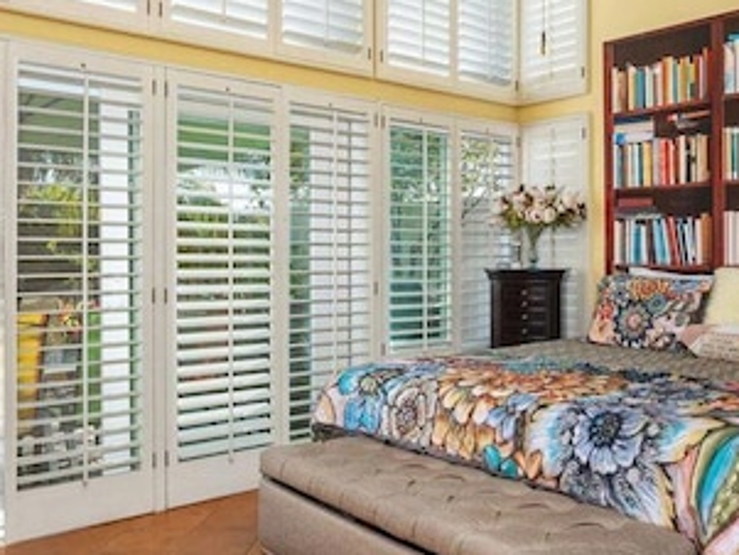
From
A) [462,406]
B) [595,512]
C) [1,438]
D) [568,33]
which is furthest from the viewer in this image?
[568,33]

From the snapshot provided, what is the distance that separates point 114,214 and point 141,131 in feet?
1.31

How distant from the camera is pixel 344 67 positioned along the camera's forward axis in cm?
431

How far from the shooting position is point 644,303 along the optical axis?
376cm

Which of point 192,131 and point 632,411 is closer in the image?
point 632,411

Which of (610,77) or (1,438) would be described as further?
(610,77)

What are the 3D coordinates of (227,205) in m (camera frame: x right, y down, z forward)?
(-0.66, -0.35, 3.88)

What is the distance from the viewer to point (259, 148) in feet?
13.1

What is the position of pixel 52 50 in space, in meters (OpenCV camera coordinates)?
(-1.29, -0.95, 3.47)

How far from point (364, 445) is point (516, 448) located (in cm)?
71

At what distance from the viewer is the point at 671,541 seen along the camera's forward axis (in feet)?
6.28

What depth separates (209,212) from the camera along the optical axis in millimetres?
3835

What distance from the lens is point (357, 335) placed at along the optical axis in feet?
14.2

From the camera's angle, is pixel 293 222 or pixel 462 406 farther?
pixel 293 222

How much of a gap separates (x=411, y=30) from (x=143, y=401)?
2.53 metres

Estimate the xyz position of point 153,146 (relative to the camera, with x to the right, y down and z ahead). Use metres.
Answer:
(-0.95, -0.60, 3.70)

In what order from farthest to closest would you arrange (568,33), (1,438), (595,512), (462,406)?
(568,33), (1,438), (462,406), (595,512)

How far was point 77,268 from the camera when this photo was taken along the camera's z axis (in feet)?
11.6

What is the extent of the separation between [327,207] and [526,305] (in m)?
1.30

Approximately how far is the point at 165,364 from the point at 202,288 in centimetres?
38

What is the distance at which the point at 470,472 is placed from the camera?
8.23 ft

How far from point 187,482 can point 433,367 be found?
146cm

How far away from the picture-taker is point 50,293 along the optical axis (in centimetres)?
346
